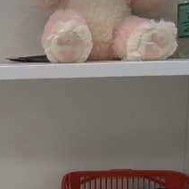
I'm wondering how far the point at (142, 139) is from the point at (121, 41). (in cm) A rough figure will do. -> roughly 27cm
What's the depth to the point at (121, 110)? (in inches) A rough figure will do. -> roughly 29in
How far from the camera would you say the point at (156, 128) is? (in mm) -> roughly 743mm
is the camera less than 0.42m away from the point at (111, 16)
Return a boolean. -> false
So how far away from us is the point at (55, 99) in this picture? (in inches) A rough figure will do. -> roughly 28in
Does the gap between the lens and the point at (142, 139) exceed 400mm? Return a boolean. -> true
